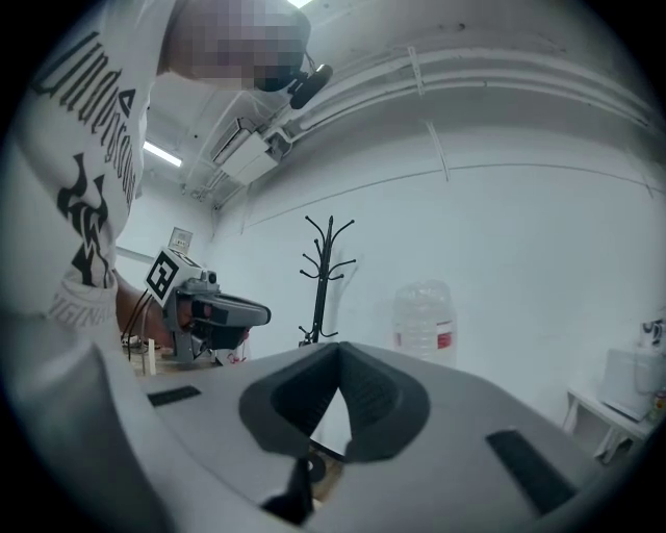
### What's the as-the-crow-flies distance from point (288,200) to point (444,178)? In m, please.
roughly 1.535 m

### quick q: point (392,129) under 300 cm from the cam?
yes

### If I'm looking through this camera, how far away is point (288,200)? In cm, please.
About 169.8 cm from the camera.

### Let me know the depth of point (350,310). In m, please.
Somewhere near 0.994 m.

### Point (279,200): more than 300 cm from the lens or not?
no

